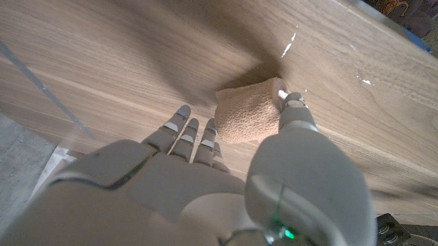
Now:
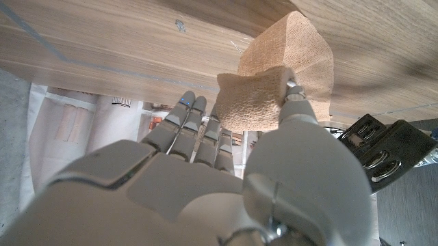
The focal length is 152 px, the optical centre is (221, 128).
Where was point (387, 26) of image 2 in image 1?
[363, 160]
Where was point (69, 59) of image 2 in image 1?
[98, 139]
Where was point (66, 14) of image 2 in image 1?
[110, 120]
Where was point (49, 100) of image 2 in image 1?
[64, 162]
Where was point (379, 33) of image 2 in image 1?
[359, 162]
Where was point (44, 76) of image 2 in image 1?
[71, 144]
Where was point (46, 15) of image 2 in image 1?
[95, 119]
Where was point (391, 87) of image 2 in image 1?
[387, 195]
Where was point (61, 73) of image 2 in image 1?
[86, 145]
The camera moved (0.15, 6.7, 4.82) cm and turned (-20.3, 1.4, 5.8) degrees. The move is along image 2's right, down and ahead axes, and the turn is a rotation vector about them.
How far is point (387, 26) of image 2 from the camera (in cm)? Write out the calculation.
Same point in image 1: (363, 160)
Lens distortion: small, but non-square pixels can throw off triangulation
Estimated depth: about 21.8 cm
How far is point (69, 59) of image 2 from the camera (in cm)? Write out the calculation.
Same point in image 1: (98, 139)
Lens distortion: small, but non-square pixels can throw off triangulation
Estimated depth: about 36.5 cm
